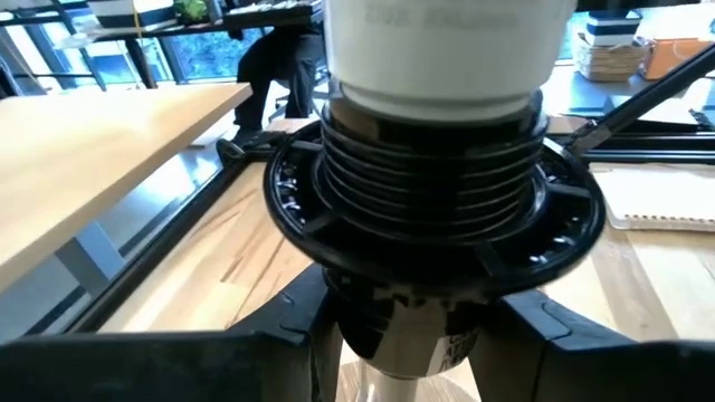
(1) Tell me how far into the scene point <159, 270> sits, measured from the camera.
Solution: 440 mm
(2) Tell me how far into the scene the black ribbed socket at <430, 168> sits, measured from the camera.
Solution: 56 mm
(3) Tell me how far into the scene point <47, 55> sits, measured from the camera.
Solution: 3530 mm
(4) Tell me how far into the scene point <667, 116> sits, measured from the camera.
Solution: 527 mm
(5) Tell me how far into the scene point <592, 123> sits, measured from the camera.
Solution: 471 mm
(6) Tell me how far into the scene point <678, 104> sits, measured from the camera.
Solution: 552 mm
